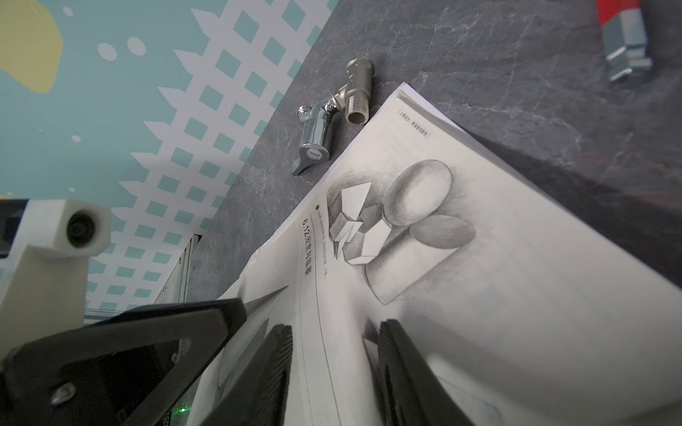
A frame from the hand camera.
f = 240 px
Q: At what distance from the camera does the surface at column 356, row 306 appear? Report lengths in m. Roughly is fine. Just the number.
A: 0.13
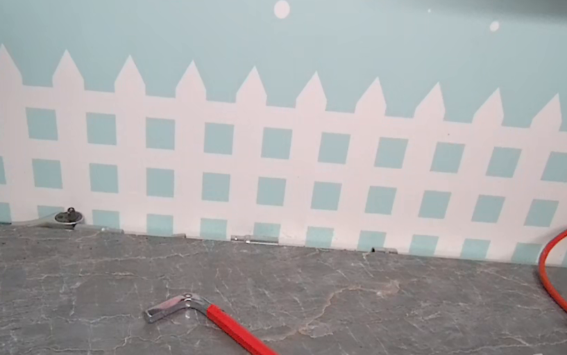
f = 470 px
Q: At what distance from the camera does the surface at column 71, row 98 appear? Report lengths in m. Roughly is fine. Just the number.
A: 0.46
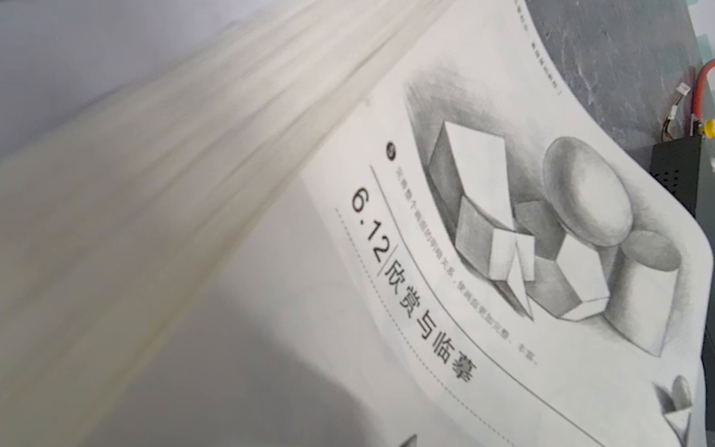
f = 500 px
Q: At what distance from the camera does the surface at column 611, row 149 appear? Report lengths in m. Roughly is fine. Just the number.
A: 0.21
